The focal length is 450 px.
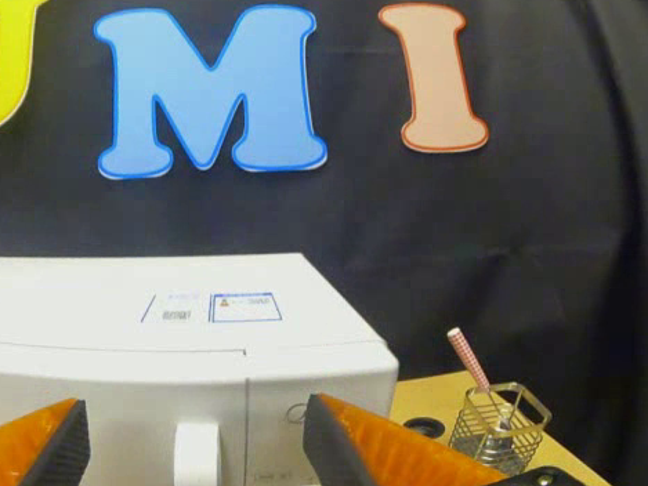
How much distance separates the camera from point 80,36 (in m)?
0.548

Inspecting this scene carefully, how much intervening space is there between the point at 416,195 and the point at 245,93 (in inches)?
11.64

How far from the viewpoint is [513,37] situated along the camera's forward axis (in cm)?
64.1

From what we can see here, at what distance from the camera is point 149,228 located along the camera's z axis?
603mm

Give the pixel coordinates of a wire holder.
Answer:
(499,427)

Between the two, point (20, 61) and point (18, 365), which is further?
point (20, 61)

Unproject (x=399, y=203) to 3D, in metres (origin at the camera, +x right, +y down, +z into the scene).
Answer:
(0.112, -0.063, 0.649)

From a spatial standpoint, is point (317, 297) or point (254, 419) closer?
point (254, 419)

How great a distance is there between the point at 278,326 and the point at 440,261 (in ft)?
1.538

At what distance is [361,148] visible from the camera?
0.633 m

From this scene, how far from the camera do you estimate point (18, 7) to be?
1.698 feet

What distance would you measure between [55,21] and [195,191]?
0.397 m

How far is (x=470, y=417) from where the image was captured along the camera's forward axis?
40.1cm

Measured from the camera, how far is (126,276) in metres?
0.348

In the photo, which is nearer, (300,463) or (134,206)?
(300,463)

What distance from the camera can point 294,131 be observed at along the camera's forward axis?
0.615 m

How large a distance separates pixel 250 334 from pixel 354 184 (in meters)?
0.444

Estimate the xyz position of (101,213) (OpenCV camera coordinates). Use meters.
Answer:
(-0.315, -0.049, 0.589)

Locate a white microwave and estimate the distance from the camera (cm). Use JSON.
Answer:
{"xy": [79, 377], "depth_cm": 16.5}
